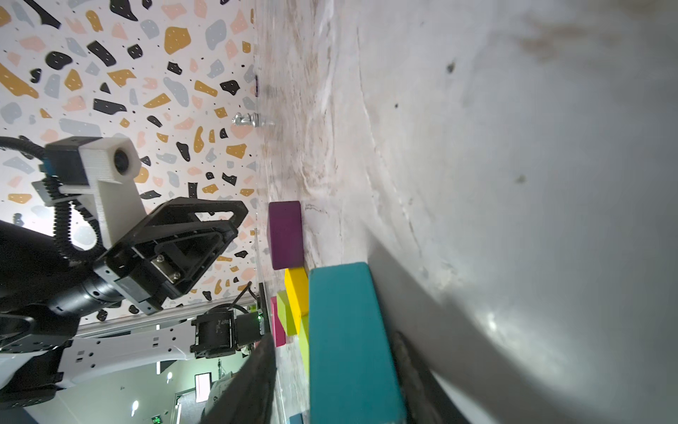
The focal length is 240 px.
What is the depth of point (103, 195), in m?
0.195
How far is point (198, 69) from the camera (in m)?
0.549
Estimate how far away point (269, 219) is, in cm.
21.1
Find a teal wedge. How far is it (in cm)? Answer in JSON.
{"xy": [345, 311], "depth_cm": 9.5}
